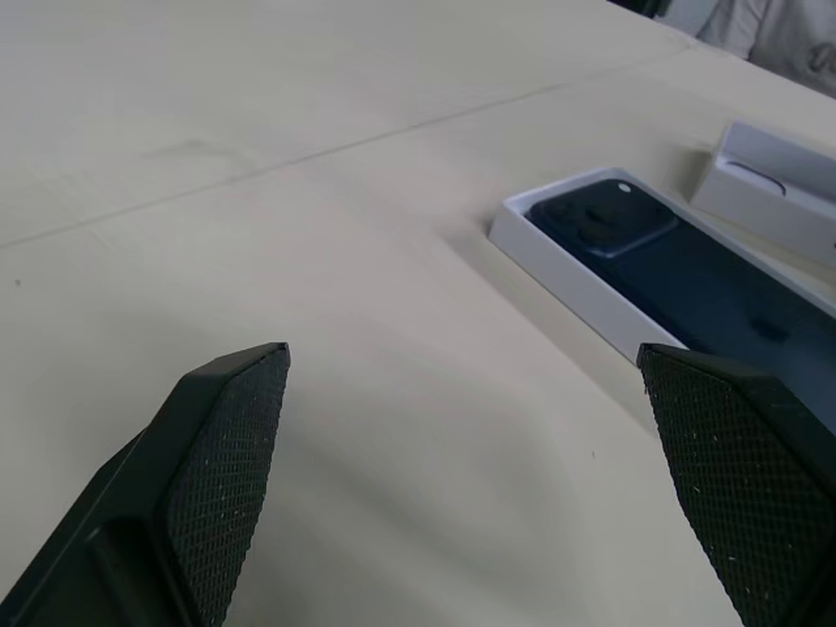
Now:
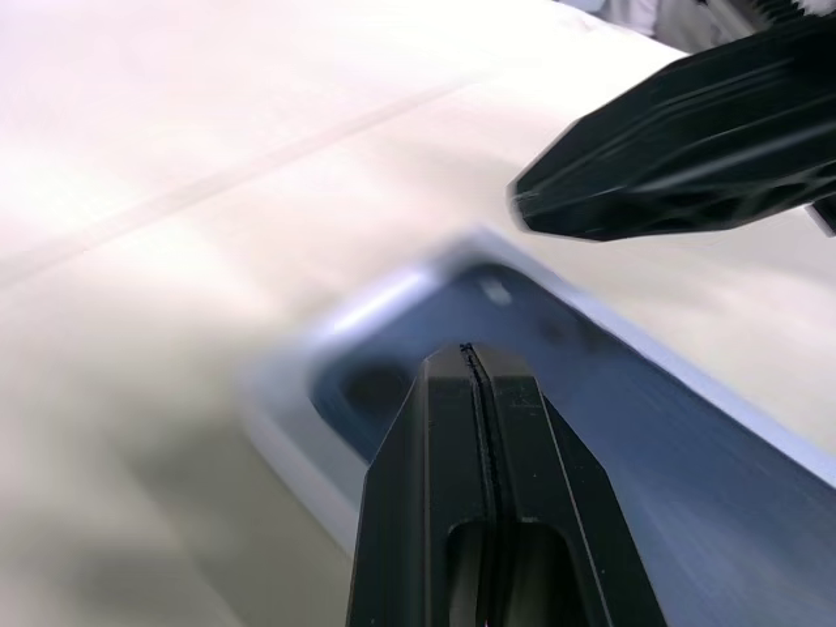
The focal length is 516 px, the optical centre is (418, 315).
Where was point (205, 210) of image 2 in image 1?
[423, 131]
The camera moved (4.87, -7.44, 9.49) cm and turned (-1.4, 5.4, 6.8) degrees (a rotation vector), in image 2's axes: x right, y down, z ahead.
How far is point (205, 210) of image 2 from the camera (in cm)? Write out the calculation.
In image 1: (423, 131)
Lens distortion: small
Without the rotation = (423, 131) rotated by (1.4, -5.4, -6.8) degrees = (351, 119)
Shift in x = 351 - 205 = 146 px
Pixels from centre = 351 - 418 = -67 px
Depth = (focal length · move right - pixels from centre · move ahead) / shift = (516 · 4.87 - (-67) · 9.49) / 146 = (2512.92 - (-635.83)) / 146 = 3148.75 / 146 = 21.6 cm
